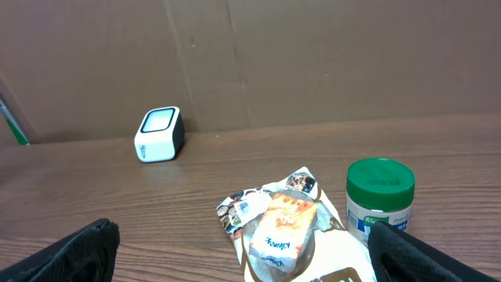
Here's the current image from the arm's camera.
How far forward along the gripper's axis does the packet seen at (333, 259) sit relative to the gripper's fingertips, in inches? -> Still 4.1 in.
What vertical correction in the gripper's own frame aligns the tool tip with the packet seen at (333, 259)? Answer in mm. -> You'd move 138 mm down.
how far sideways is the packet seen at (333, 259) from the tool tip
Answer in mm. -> 82 mm right, approximately.
